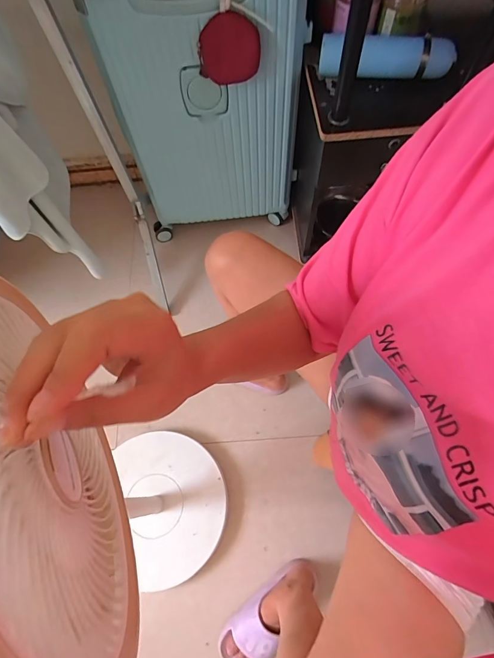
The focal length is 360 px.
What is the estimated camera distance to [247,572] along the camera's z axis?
2.603 feet

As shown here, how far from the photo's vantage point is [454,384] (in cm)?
20.9

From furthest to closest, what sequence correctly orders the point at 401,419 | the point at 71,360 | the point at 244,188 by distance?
1. the point at 244,188
2. the point at 401,419
3. the point at 71,360

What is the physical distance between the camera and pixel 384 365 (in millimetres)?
256

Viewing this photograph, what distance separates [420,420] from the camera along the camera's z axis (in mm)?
239

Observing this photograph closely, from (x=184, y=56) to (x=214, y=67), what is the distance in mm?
70

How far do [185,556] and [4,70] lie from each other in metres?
1.02

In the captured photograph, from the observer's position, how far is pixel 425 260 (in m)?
0.24

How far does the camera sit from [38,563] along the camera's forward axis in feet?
0.53

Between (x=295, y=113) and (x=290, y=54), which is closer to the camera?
(x=290, y=54)

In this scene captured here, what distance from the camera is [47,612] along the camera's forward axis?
0.15 metres

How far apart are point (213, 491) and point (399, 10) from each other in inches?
41.70

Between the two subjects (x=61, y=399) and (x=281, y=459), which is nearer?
(x=61, y=399)

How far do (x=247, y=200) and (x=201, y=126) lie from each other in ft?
0.97

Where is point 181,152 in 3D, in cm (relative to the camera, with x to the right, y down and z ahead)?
(-16.5, -44.5, 90.3)

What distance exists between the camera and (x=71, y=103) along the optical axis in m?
0.99

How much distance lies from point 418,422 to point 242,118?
836 mm

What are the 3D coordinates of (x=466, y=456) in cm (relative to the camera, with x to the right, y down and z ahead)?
(12.6, 7.3, 20.7)

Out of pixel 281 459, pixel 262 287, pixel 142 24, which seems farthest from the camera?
pixel 281 459

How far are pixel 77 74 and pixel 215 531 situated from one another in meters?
0.97

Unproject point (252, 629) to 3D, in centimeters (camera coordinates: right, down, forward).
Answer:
(1.1, 59.6, 70.8)

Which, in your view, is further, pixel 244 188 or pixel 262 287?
pixel 244 188

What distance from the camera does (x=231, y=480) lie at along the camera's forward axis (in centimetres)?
87.1
